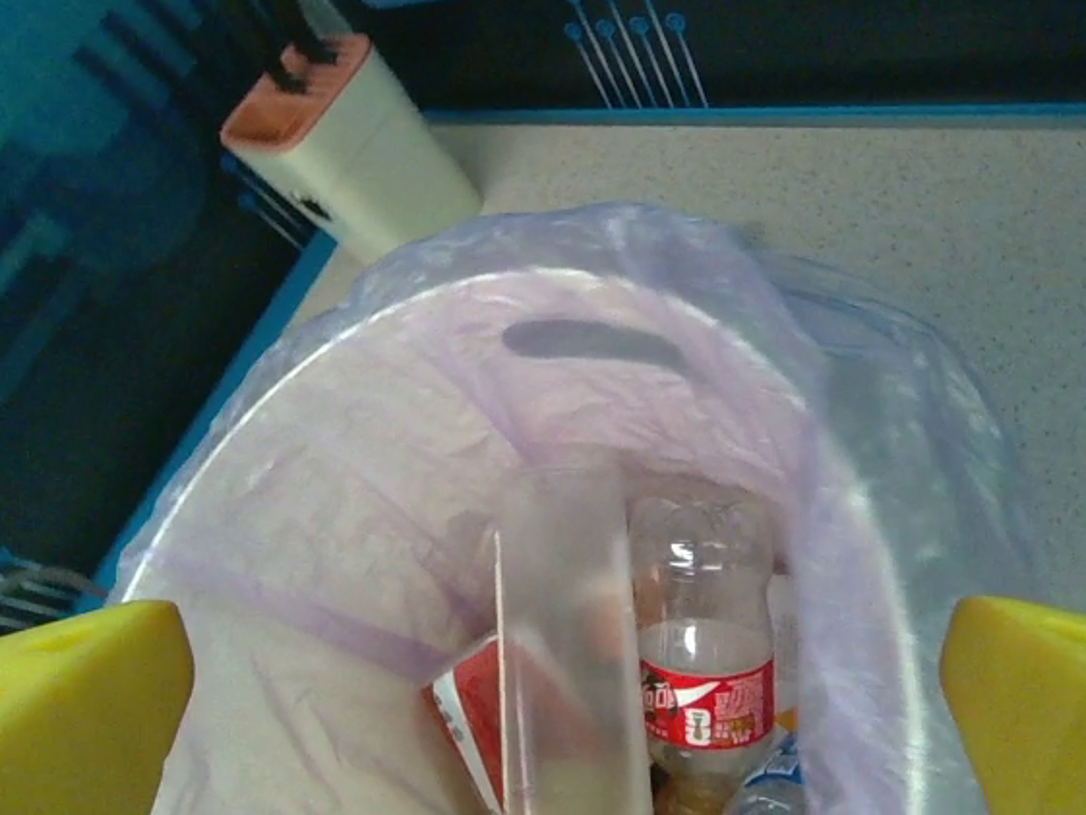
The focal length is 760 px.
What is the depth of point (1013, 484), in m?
0.181
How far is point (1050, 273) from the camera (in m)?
0.479
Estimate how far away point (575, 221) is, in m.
0.225
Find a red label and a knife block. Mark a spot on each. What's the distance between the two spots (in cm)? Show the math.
Red label: at (701, 713), depth ~ 30.9 cm
Knife block: at (345, 148), depth ~ 63.6 cm
Gap across the image ~ 39.9 cm
Depth gap = 63.6 - 30.9 = 32.7 cm
Straight-line distance = sqrt(gap across the image**2 + depth gap**2) = sqrt(39.9**2 + 32.7**2) = 51.6 cm
